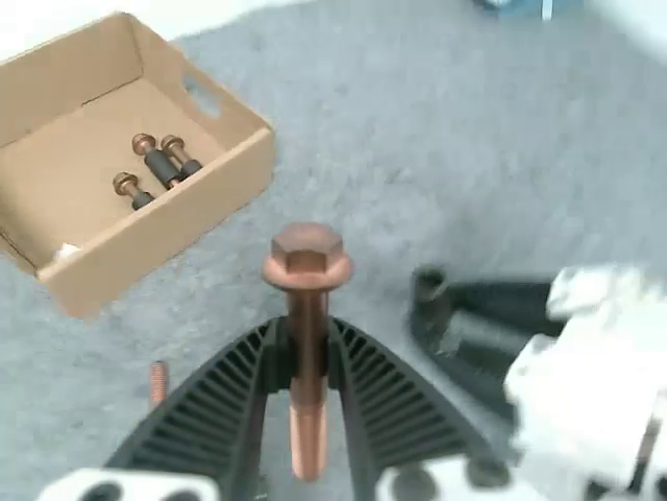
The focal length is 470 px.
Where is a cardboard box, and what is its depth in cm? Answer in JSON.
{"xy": [107, 82], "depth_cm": 43.7}
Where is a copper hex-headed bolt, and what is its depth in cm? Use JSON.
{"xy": [309, 263], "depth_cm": 10.5}
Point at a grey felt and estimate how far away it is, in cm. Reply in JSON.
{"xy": [462, 138], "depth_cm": 47.8}
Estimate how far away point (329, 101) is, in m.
0.479
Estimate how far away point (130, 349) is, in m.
0.325
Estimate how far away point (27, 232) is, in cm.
35.9
